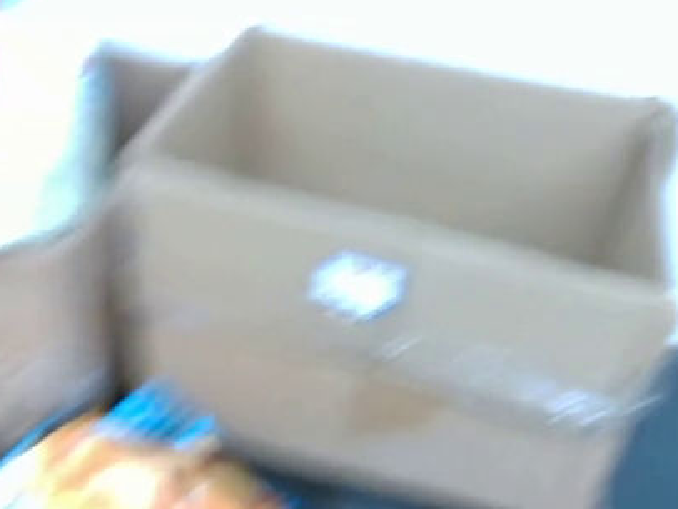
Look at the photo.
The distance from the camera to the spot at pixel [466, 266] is 0.478 metres.
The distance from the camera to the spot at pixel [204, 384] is 0.600 metres.
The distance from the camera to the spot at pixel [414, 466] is 0.590 metres.
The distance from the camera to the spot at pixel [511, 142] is 0.645 metres.
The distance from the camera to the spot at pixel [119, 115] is 0.711 metres.
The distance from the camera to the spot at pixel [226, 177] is 0.662 metres.
